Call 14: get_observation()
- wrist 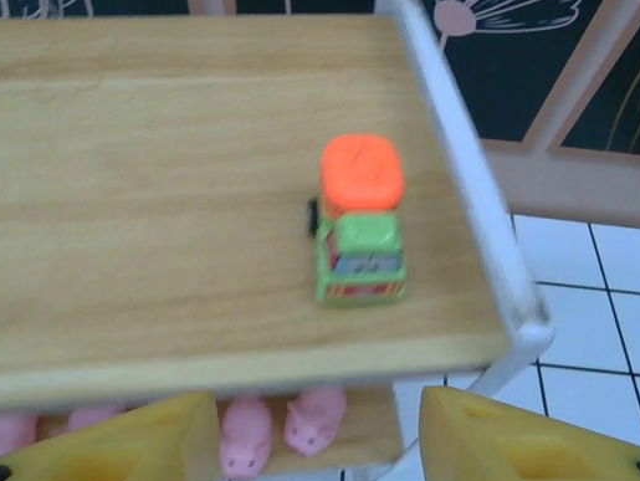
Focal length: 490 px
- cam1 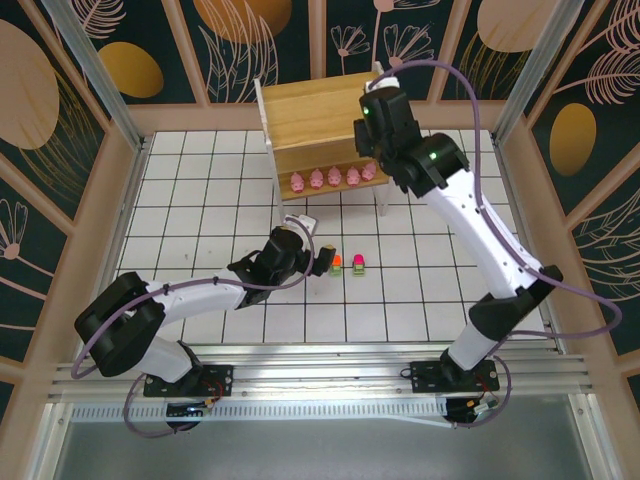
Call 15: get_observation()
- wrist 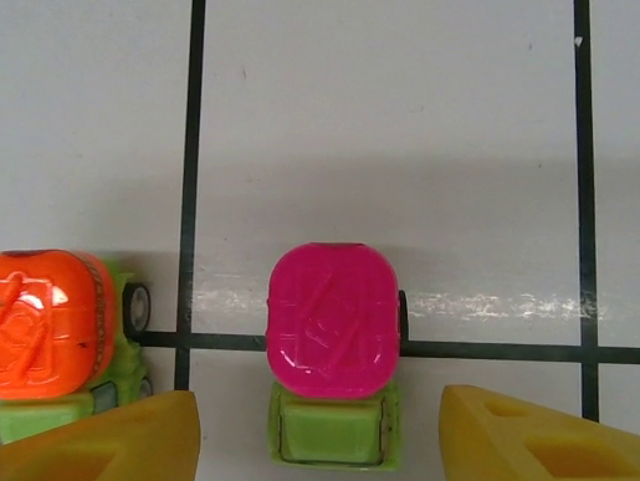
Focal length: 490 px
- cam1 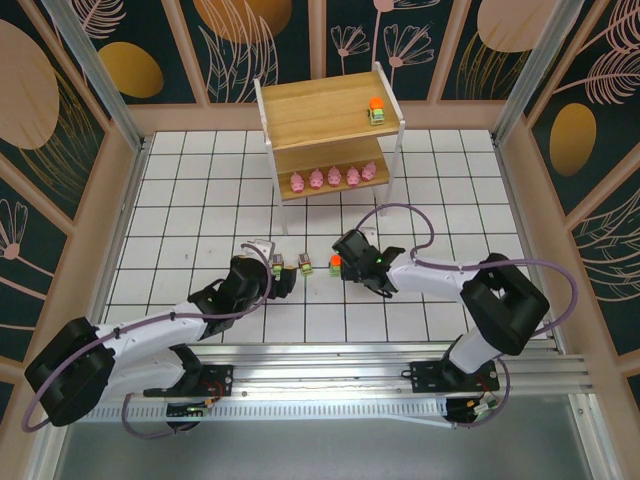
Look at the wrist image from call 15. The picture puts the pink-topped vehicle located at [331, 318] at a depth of 3.5 inches.
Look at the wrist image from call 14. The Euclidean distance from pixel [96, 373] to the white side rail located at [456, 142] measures 5.8 inches.
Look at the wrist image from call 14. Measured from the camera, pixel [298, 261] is 7.0 inches away.
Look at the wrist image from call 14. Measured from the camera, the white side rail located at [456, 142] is 7.2 inches away.
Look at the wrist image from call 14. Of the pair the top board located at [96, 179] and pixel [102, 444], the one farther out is the top board located at [96, 179].
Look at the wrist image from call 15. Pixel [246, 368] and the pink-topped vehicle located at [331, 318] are 1.7 inches apart.
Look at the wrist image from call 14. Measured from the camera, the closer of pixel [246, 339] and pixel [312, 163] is pixel [246, 339].
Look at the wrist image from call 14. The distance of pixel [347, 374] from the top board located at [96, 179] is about 4.8 inches.
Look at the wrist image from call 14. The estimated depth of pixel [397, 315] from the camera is 6.6 inches.
